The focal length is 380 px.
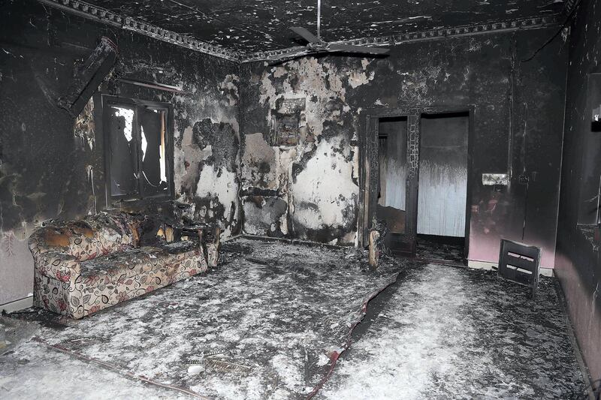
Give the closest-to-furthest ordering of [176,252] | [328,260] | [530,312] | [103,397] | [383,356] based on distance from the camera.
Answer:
[103,397] < [383,356] < [530,312] < [176,252] < [328,260]

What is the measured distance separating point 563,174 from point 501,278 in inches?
61.9

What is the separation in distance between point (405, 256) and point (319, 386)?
13.0 ft

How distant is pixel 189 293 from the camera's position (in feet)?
15.1

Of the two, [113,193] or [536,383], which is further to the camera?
[113,193]

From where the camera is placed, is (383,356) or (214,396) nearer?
(214,396)

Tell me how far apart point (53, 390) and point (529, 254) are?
5.06 metres

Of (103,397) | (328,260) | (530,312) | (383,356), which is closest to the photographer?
(103,397)

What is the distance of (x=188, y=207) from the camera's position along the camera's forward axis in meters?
6.40

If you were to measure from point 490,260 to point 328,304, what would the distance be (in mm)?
2861

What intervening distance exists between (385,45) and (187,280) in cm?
471

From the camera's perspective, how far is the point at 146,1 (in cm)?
458

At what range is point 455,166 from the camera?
8031mm

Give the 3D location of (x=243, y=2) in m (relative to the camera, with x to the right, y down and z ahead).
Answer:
(-0.69, -2.38, 4.61)

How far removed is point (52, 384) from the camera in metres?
2.75

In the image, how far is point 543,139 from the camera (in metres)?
5.31

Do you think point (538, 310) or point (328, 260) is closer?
point (538, 310)

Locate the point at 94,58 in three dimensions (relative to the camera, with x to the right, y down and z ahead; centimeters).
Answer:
(-255, -175, 474)

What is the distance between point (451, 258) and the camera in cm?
629

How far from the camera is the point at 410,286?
4980mm

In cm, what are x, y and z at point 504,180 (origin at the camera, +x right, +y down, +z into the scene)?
(295, -28, 554)

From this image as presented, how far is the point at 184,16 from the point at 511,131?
4814mm

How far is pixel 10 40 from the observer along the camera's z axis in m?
4.00
